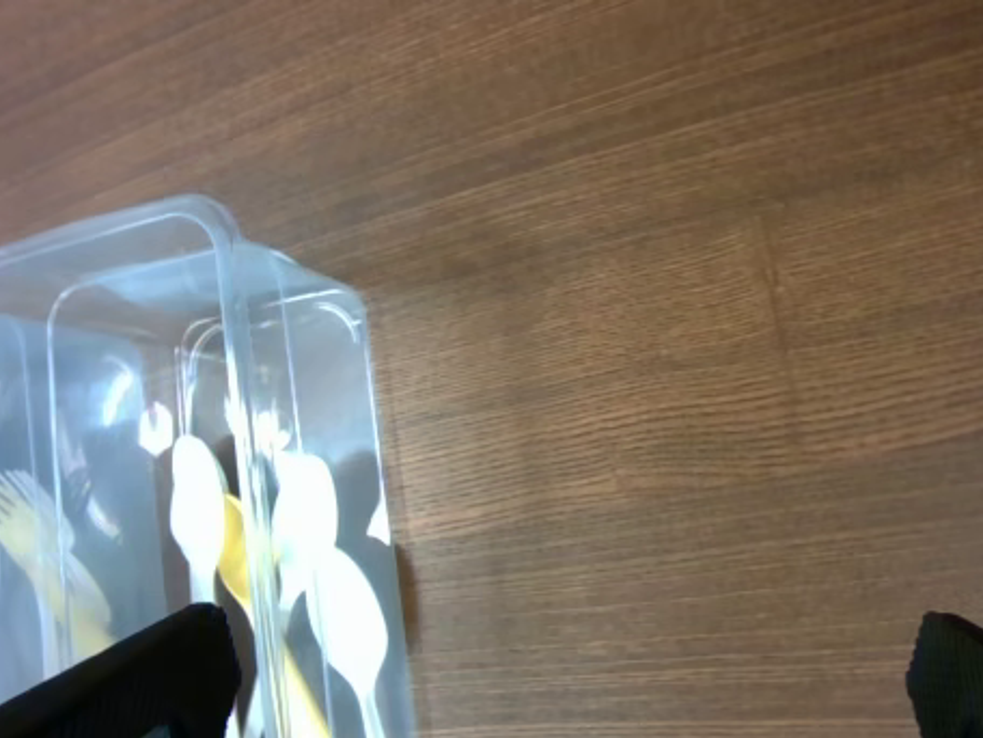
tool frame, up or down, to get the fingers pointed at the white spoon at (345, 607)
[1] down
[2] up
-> 1
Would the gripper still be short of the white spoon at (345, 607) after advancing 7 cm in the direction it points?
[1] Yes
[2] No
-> 1
